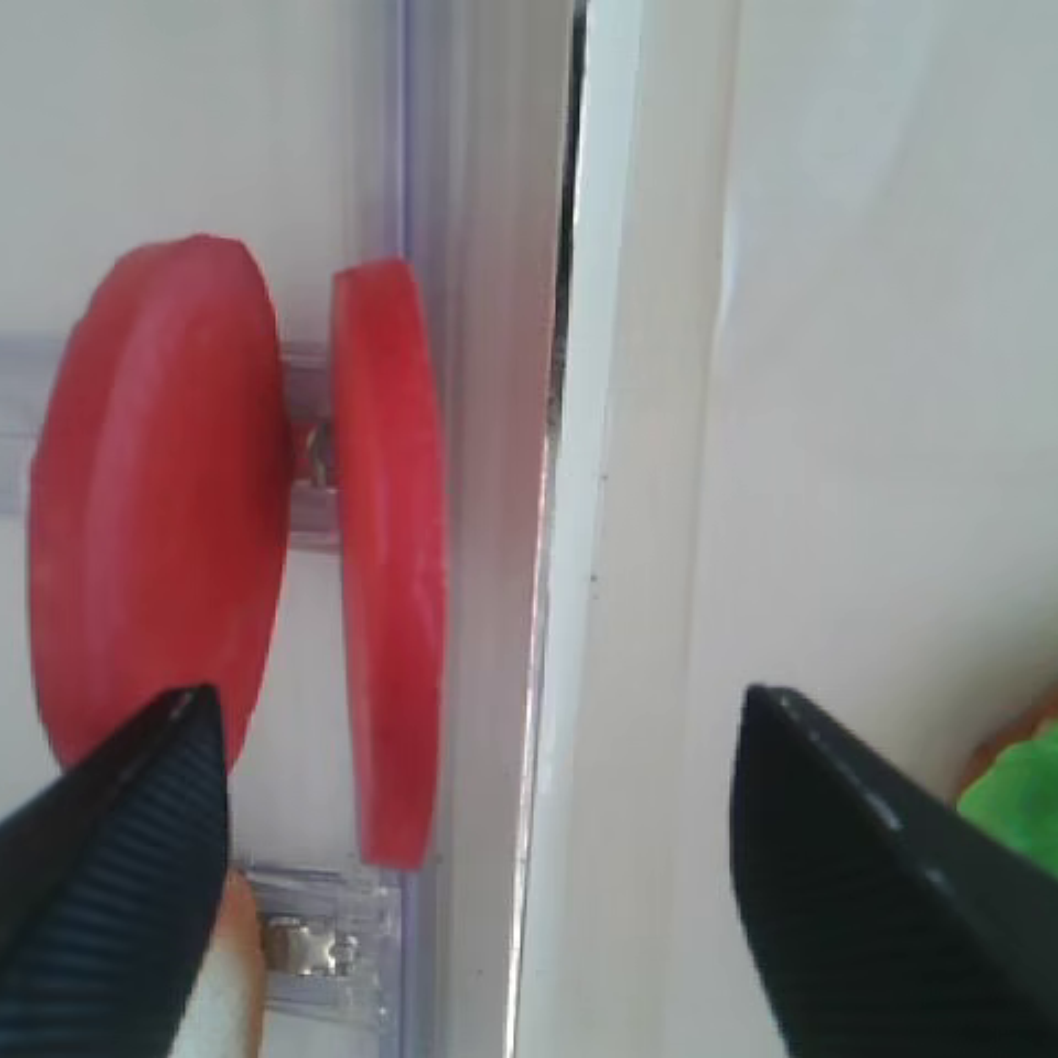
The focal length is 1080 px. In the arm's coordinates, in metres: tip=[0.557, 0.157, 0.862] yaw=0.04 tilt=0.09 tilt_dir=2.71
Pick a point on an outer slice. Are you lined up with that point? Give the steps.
Outer slice: at (386, 406)
Going straight down, the gripper lands at: (507, 492)
Offset right in the image ≈ -0.011 m
Offset up in the image ≈ 0.035 m
Image right, in the arm's axes = (cos(yaw), sin(yaw)) = (cos(0.04), sin(0.04)) = (0.999, 0.040)
Image up, in the arm's axes = (-sin(yaw), cos(yaw)) = (-0.040, 0.999)
Move = offset right · image right + offset up · image up = -0.011 · (0.999, 0.040) + 0.035 · (-0.040, 0.999) = (-0.012, 0.035) m
New position = tip + move = (0.557, 0.157) + (-0.012, 0.035) = (0.545, 0.192) m
Distance to move = √((-0.012)² + 0.035²) = 0.037 m
Lined up (within 0.02 m)? 0.037 ≥ 0.02, so no
